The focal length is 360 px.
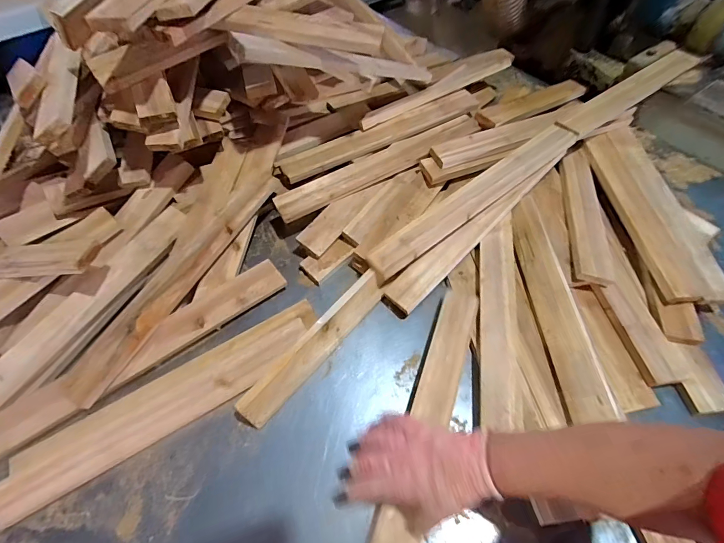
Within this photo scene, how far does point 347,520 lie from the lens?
1.679ft

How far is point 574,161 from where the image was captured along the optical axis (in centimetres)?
83.7

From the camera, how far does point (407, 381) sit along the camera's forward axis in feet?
2.020

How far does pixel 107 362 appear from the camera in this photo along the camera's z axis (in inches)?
23.04

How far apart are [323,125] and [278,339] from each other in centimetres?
53.1

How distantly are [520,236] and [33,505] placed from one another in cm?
90.8

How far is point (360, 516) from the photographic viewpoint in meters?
0.516

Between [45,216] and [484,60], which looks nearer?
[45,216]

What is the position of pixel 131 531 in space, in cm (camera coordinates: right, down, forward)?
(-32.4, 36.4, 51.2)

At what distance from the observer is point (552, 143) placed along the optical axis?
2.524 ft

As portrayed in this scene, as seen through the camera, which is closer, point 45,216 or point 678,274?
point 678,274

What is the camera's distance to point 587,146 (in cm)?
85.6

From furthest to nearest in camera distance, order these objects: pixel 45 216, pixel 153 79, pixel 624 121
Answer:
pixel 624 121 → pixel 45 216 → pixel 153 79

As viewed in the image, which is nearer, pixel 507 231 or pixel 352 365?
pixel 352 365

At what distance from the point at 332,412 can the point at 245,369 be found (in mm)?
158

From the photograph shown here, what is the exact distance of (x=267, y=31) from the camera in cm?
65.0

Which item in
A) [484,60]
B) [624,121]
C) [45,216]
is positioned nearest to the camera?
[45,216]

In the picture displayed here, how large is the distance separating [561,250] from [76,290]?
2.974 ft

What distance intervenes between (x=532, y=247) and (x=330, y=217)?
0.400m

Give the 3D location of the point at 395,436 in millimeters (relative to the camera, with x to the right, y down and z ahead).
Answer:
(42, 209, 463)

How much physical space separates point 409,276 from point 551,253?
26.1 centimetres

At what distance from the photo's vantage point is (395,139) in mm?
836

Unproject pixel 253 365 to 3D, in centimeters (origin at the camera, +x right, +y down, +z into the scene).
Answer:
(-17.8, 15.5, 60.0)
